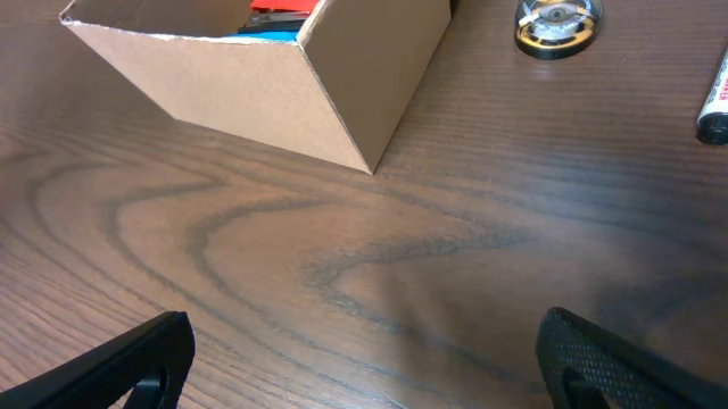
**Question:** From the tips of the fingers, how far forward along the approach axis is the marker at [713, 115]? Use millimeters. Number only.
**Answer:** 96

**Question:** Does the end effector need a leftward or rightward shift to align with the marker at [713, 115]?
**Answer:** right

